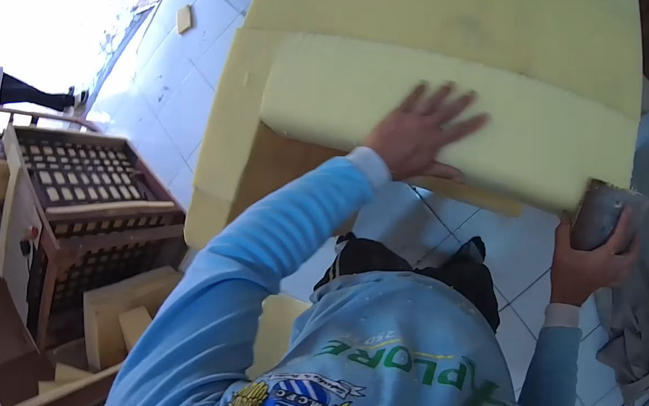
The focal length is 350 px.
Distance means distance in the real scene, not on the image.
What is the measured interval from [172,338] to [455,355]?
0.791ft

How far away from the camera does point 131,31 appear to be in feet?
7.051

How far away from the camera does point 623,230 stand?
13.46 inches

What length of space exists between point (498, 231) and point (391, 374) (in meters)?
1.234

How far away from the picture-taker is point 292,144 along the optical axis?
0.761 meters

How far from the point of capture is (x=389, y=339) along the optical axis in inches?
11.24

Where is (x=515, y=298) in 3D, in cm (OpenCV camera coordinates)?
(78.7, 39.2, 122.8)

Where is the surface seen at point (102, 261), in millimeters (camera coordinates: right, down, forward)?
(-1155, 286, 1496)

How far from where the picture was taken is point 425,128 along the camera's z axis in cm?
43.3

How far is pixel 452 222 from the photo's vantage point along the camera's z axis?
132.7 cm

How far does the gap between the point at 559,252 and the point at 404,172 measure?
261mm

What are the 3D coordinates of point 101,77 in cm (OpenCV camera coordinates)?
(-185.8, -104.6, 228.0)

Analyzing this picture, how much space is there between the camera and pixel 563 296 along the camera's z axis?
396 millimetres

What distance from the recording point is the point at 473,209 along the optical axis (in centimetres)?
129.9

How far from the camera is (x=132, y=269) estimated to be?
1.774 metres
